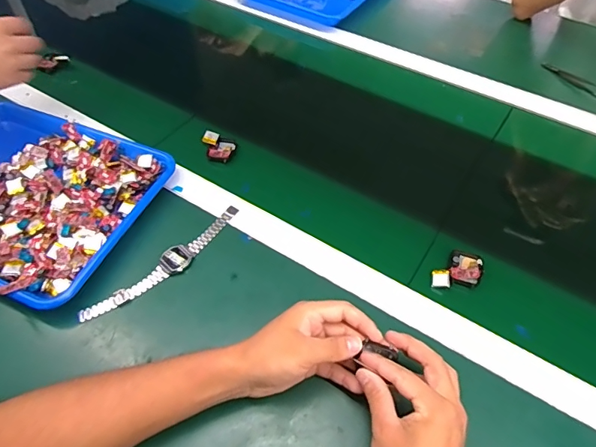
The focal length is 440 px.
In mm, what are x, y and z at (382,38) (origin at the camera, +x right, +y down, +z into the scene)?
(157, -345, 821)

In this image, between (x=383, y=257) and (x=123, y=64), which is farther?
(x=123, y=64)

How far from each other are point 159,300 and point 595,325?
2.130ft

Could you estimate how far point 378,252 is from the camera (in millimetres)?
580

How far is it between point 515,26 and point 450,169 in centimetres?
49.1

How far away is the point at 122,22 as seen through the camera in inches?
51.13

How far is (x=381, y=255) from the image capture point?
57.8 centimetres

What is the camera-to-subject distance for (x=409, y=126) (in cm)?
126.9

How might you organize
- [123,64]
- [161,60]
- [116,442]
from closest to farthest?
1. [116,442]
2. [123,64]
3. [161,60]

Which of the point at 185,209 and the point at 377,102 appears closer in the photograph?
the point at 185,209

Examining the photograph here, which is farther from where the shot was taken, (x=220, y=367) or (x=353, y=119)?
(x=353, y=119)

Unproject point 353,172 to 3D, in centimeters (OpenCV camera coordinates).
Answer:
(17.7, -16.0, 139.2)

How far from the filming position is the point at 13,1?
1.31m

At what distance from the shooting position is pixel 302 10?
2.825 ft

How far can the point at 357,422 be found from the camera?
0.41m

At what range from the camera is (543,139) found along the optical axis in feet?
3.51

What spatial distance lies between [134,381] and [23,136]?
20.25 inches

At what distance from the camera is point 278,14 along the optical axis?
34.14 inches

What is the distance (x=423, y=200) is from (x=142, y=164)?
3.218 ft

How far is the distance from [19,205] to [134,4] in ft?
3.18

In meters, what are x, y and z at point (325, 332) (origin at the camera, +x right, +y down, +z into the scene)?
(0.026, 0.104, 0.420)

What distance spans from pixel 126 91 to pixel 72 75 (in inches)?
5.29

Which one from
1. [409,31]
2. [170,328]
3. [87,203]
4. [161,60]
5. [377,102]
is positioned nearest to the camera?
[170,328]
